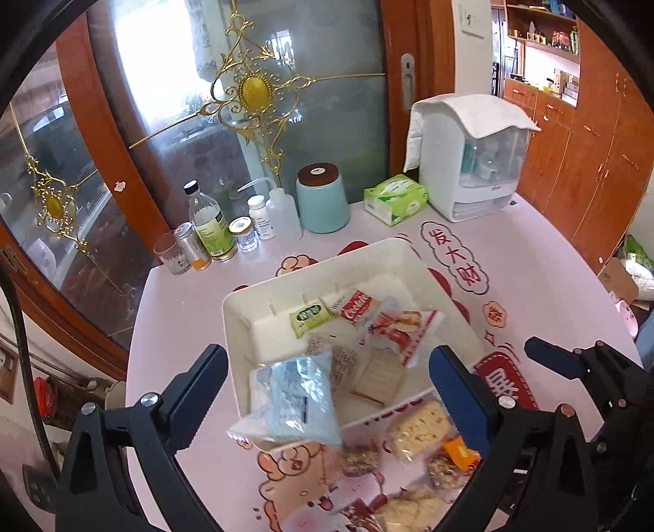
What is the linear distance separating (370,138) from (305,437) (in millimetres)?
623

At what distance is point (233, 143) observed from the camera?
0.466 metres

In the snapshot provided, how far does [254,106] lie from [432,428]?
63.9 cm

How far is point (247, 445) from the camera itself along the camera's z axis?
0.305 metres

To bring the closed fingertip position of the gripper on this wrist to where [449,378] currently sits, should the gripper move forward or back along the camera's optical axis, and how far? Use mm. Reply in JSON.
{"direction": "back", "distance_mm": 43}

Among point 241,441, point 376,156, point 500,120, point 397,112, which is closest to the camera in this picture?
point 241,441

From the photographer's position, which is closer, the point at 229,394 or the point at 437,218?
the point at 229,394

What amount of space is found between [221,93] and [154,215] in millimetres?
322

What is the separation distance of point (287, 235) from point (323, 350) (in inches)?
11.91

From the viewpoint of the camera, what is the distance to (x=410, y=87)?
0.448 meters

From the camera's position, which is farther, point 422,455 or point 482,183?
point 482,183

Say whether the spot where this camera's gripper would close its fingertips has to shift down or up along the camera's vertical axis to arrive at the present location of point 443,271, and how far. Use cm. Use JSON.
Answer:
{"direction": "up", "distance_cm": 4.6}

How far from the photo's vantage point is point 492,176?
446 mm

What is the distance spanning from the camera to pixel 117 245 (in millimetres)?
1212

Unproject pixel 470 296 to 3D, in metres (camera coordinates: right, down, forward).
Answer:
(0.272, 0.036, 0.416)

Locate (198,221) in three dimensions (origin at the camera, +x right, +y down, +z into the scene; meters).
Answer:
(-0.268, -0.119, 0.476)

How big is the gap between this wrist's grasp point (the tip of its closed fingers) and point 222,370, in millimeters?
55

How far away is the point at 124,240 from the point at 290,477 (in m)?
1.718

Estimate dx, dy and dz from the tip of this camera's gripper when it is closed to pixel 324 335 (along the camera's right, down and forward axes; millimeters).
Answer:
(-1, 57, 262)

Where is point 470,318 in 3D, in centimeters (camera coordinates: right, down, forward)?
(25.7, 7.3, 39.0)

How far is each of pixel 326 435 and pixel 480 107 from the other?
58.9 centimetres

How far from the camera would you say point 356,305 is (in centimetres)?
42.2

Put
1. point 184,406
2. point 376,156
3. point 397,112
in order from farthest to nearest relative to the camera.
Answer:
point 376,156, point 397,112, point 184,406

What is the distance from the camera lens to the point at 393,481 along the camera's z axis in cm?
25.0

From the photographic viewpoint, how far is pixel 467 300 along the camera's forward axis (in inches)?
16.27

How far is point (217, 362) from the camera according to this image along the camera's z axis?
0.318 ft

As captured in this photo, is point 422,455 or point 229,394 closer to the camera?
point 422,455
